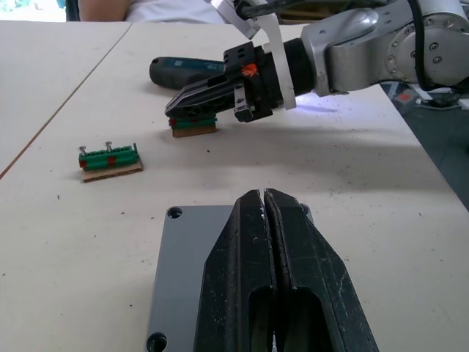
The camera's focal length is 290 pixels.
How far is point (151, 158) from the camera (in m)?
0.264
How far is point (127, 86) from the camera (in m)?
0.363
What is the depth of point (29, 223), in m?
0.211
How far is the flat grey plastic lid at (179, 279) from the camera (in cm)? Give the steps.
True span ~ 6.3 cm
Edges: (164, 336), (200, 206)
Apparent span = sqrt((200 - 164)**2 + (336 - 206)**2) = 135 px
Distance = focal length * true span / apparent span = 290 * 6.3 / 135 = 13.5 cm
